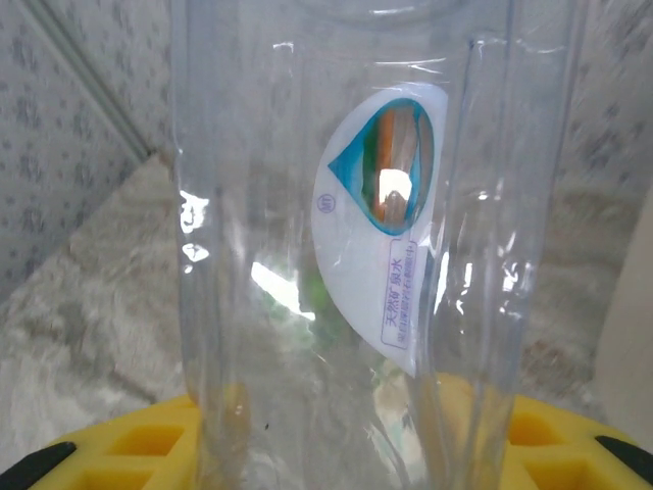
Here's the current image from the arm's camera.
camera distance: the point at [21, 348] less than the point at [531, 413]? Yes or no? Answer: No.
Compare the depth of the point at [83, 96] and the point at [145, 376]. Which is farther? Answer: point at [83, 96]
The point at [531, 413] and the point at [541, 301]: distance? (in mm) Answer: 348
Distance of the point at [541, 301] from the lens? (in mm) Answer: 377
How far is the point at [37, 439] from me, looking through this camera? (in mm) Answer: 418
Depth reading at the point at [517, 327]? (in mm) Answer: 369
